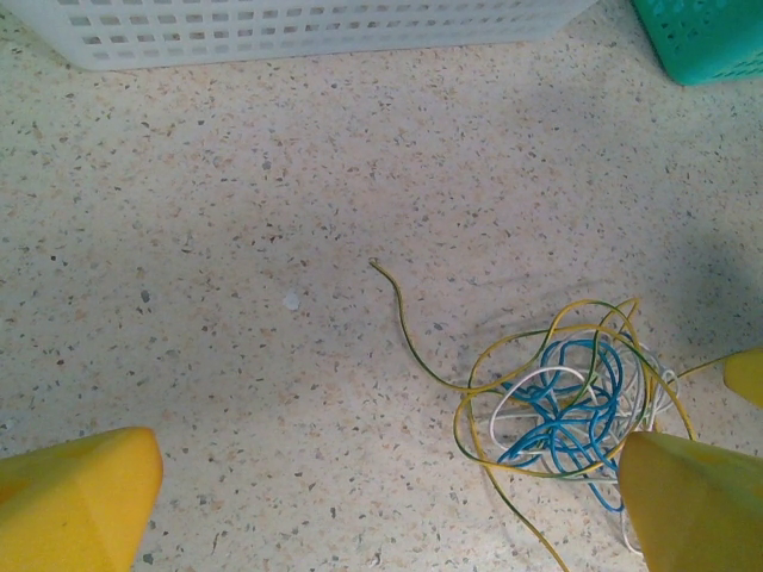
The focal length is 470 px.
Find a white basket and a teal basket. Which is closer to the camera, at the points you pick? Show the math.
White basket: at (99, 35), depth ≈ 18.9 cm
Teal basket: at (708, 41), depth ≈ 28.3 cm
Depths: 18.9 < 28.3
Closer: white basket
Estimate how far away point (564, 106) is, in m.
0.290
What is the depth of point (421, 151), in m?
0.256
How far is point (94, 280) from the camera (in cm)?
20.0
